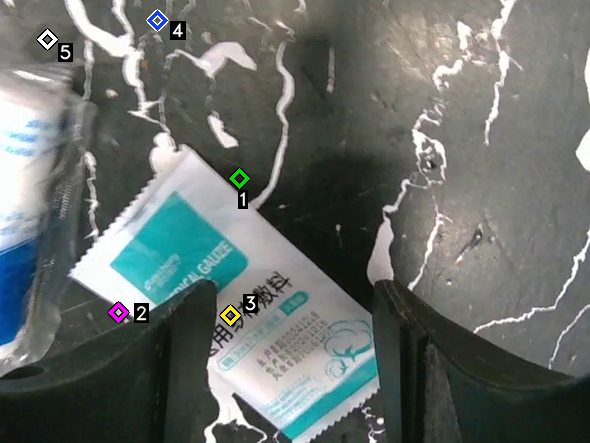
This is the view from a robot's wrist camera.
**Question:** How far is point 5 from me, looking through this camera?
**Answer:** roughly 13.3 cm

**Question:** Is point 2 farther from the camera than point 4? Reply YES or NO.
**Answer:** YES

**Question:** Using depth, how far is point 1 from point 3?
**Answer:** roughly 4.6 cm

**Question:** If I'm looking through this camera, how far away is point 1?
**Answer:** roughly 14.2 cm

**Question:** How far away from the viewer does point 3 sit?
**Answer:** roughly 15.4 cm

